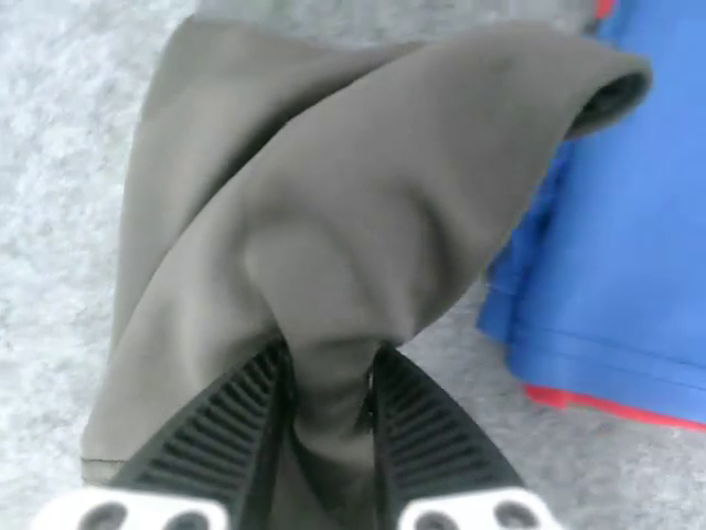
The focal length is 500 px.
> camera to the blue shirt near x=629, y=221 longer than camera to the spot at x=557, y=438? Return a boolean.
false
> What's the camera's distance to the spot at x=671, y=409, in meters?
Looks like 0.167 m.
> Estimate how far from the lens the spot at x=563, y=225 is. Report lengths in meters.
It's 0.166 m away.
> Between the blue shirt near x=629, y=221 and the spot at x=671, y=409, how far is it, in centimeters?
Roughly 6.5 cm.
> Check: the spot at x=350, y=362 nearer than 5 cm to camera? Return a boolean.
false
